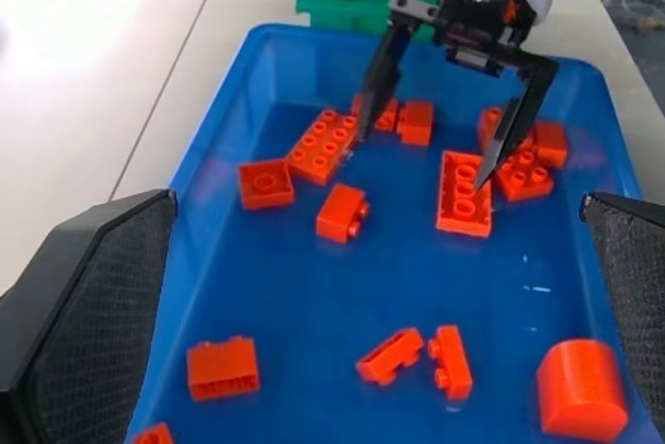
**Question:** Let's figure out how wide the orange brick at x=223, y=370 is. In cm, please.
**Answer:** 2.9 centimetres.

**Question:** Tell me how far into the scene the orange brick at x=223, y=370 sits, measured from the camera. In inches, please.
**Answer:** 10.1 inches.

